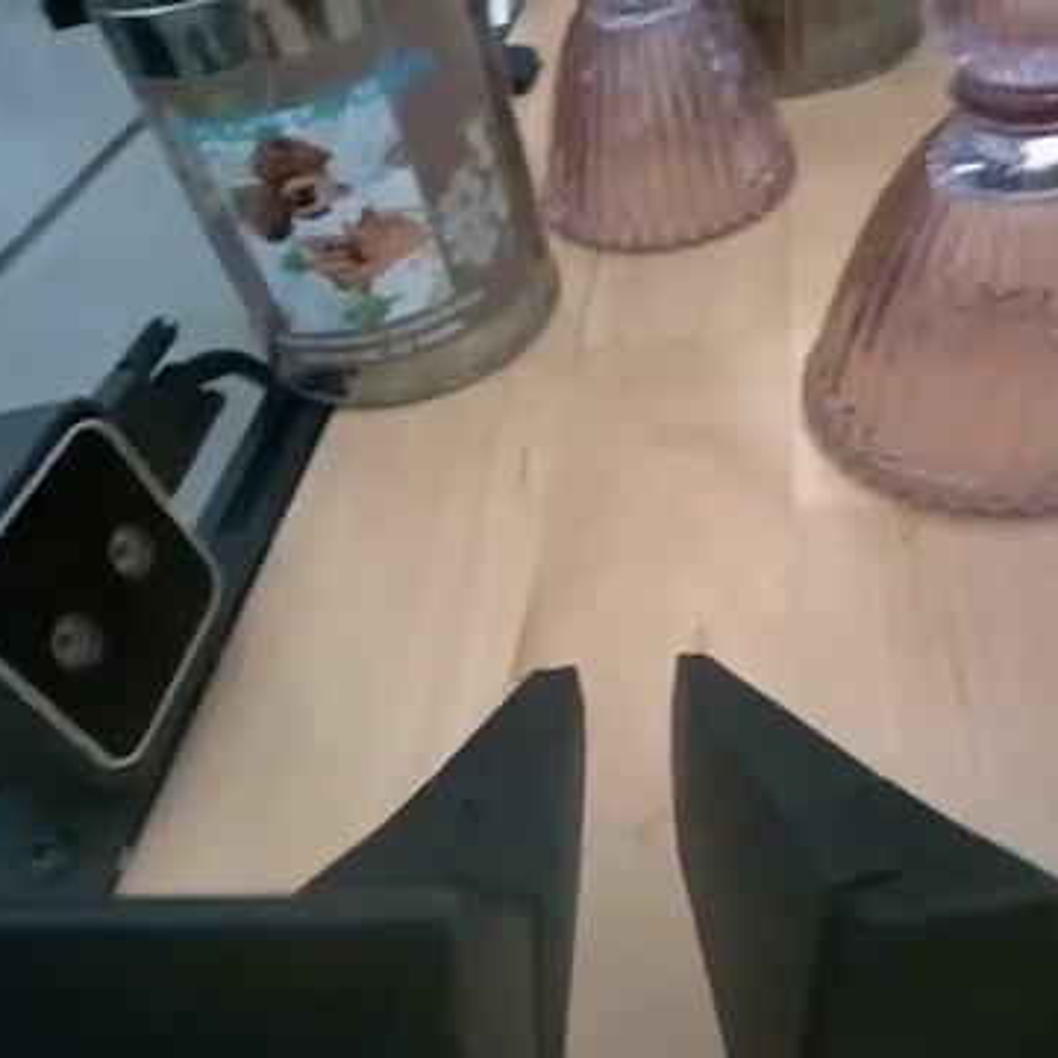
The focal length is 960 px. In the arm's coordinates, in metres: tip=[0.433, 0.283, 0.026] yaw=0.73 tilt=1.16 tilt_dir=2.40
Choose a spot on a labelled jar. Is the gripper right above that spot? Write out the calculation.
Labelled jar: pixel (360, 192)
Going straight down, the gripper lands at: (671, 851)
Gap right in the image ~ -0.045 m
Gap up in the image ~ 0.116 m
Image right, in the arm's axes = (cos(yaw), sin(yaw)) = (cos(0.73), sin(0.73)) = (0.745, 0.667)
Image up, in the arm's axes = (-sin(yaw), cos(yaw)) = (-0.667, 0.745)
Move = gap right * image right + gap up * image up = -0.045 * (0.745, 0.667) + 0.116 * (-0.667, 0.745) = (-0.111, 0.056) m
New position = tip + move = (0.433, 0.283) + (-0.111, 0.056) = (0.322, 0.339) m
Distance to move = sqrt((-0.111)**2 + 0.056**2) = 0.124 m
Lined up (within 0.02 m)? 0.124 >= 0.02, so no
